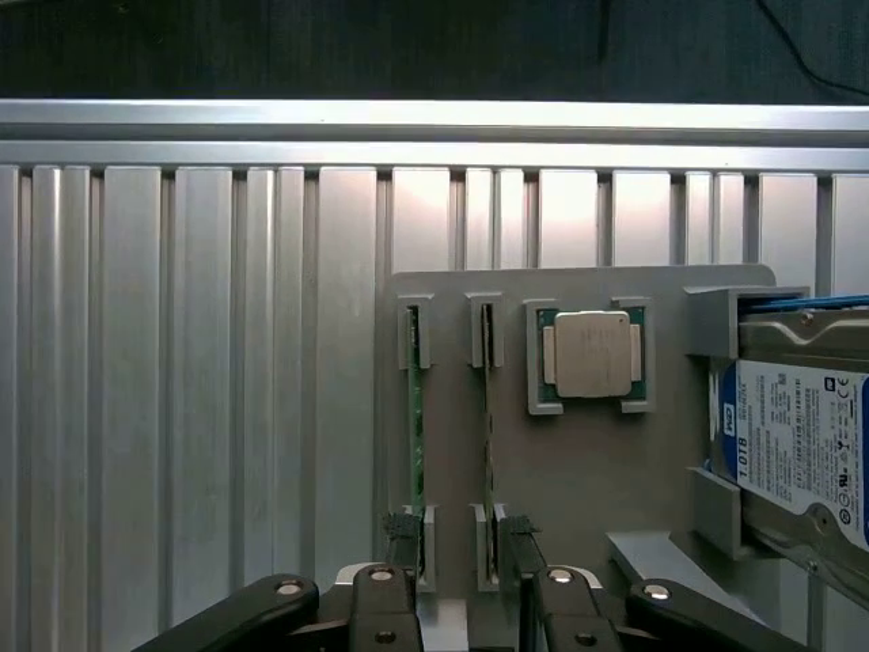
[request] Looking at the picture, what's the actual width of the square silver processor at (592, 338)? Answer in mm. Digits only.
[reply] 38
